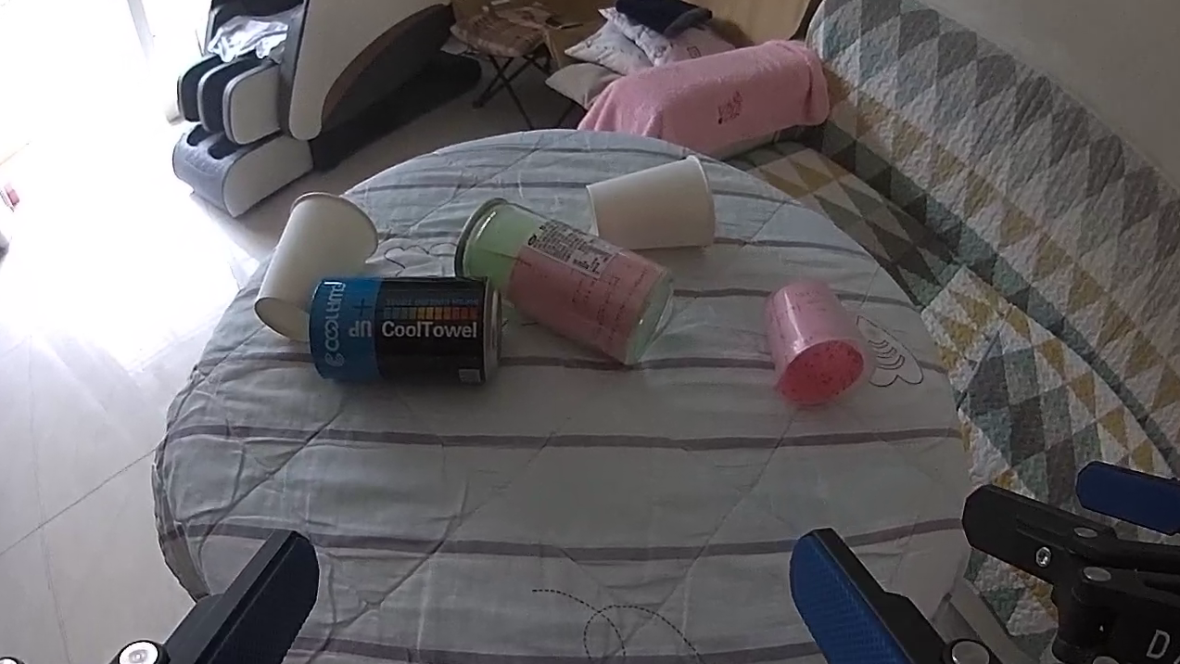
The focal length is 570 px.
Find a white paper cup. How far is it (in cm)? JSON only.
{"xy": [656, 205], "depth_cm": 40.2}
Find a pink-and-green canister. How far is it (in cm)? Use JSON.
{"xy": [568, 279], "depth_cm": 34.5}
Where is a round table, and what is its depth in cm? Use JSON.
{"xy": [564, 520], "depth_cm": 31.0}
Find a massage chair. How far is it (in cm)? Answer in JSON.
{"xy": [341, 38], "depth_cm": 142.4}
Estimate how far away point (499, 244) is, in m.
0.362
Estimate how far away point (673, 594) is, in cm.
28.3
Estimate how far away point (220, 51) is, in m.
1.533
